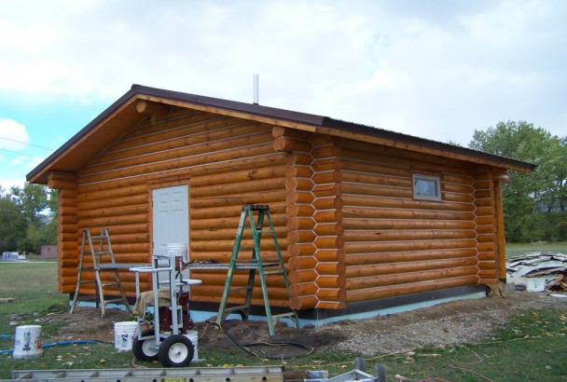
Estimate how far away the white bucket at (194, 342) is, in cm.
688.7
